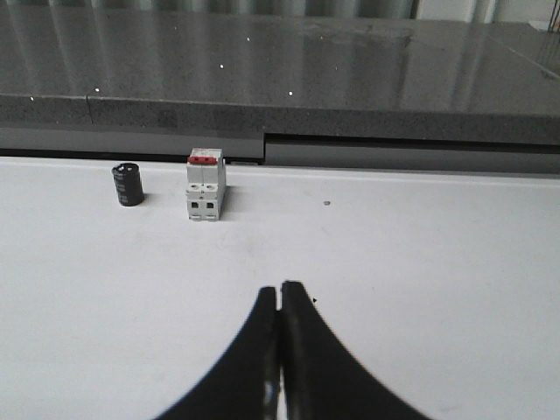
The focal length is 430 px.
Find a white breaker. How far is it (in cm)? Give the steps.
Position in the image: (205, 162)
Opposite edges: (206, 149), (206, 220)
Span in pixels = 220 - 149 = 71 px
Real span ≈ 8.2 cm
Depth = focal length × real span / span in pixels = 430 × 8.2 / 71 = 49.7 cm
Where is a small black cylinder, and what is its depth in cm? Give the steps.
Position in the image: (125, 172)
Opposite edges: (124, 162), (132, 205)
Span in pixels = √((132 - 124)² + (205 - 162)²) = 44 px
Real span ≈ 5.2 cm
Depth = focal length × real span / span in pixels = 430 × 5.2 / 44 = 50.8 cm
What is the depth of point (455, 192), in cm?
56.9
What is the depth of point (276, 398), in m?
0.066
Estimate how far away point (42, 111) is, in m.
0.561
